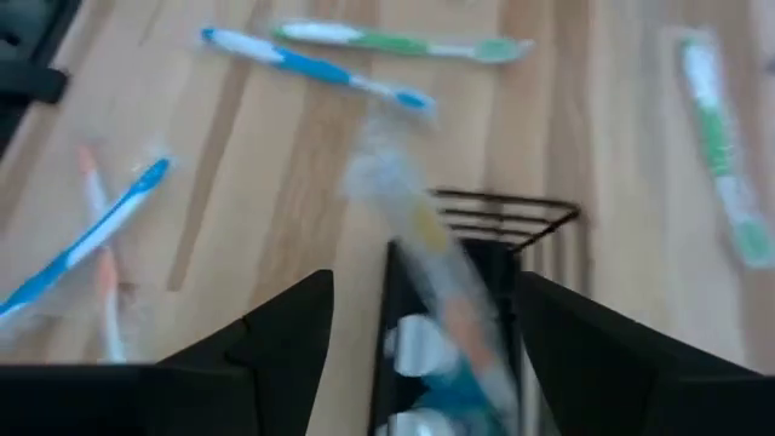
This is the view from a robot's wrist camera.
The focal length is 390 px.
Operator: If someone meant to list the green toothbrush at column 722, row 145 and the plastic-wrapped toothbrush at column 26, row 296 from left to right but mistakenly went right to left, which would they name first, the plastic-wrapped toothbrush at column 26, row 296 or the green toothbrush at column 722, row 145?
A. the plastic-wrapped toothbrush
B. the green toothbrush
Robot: B
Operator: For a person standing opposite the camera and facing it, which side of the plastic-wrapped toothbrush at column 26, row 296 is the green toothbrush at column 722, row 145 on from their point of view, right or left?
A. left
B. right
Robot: A
